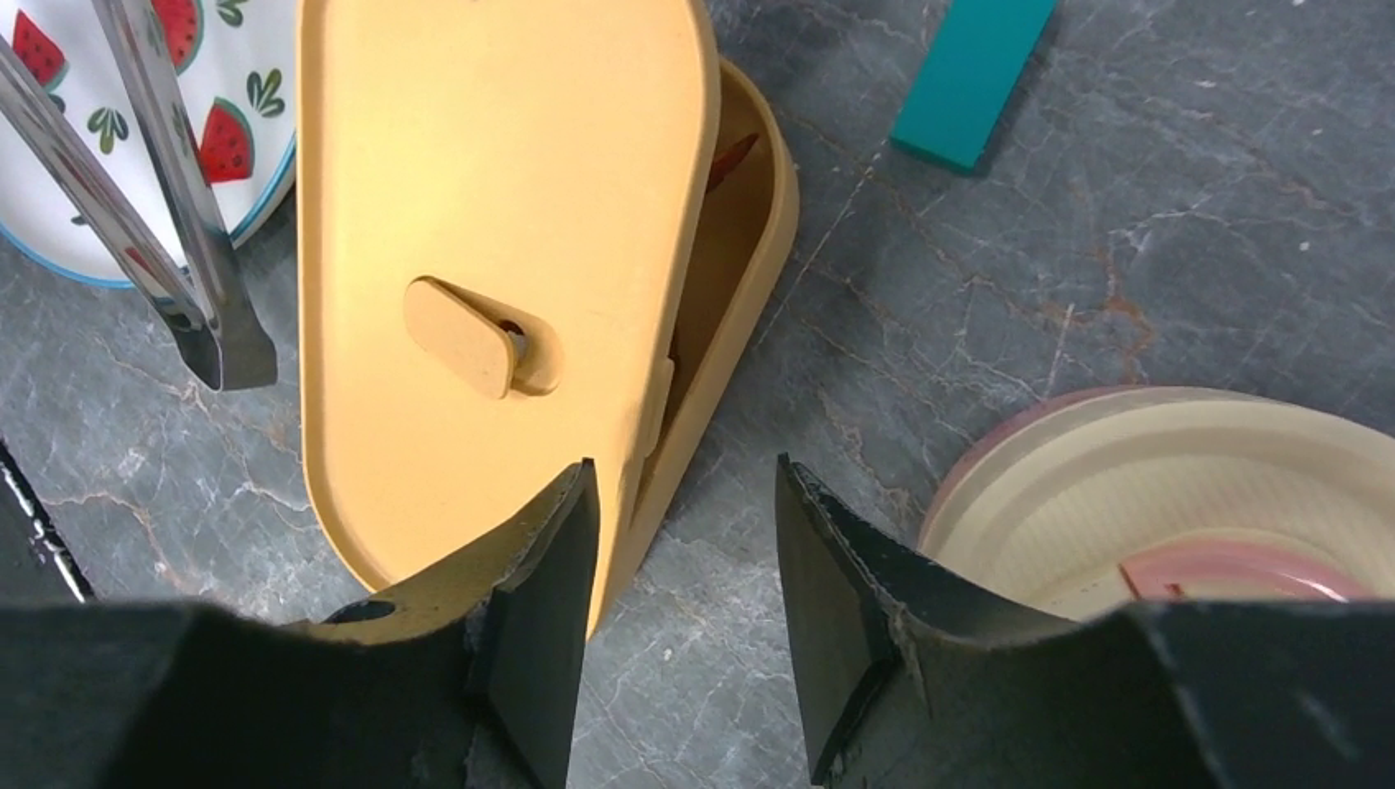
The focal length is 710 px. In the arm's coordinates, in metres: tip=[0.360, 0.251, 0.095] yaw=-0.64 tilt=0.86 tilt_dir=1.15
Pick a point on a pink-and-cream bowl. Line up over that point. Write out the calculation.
Pink-and-cream bowl: at (1152, 429)
Where the gripper would land: (755, 434)
Offset right in the picture ≈ 0.093 m
Offset up in the picture ≈ 0.011 m
Picture right, in the arm's axes = (cos(yaw), sin(yaw)) = (cos(-0.64), sin(-0.64)) = (0.802, -0.597)
Picture up, in the arm's axes = (-sin(yaw), cos(yaw)) = (0.597, 0.802)
Move = offset right × picture right + offset up × picture up = 0.093 × (0.802, -0.597) + 0.011 × (0.597, 0.802) = (0.081, -0.047) m
New position = tip + move = (0.360, 0.251) + (0.081, -0.047) = (0.441, 0.204) m
Distance to move = √(0.081² + (-0.047)²) = 0.094 m
Already lined up (within 0.02 m)? 0.094 ≥ 0.02, so no
